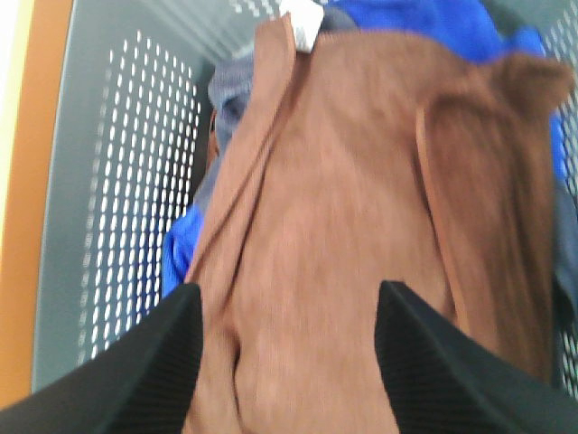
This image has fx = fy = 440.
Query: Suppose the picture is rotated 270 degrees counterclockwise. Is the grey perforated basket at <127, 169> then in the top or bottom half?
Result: top
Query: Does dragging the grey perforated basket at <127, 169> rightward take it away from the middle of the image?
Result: no
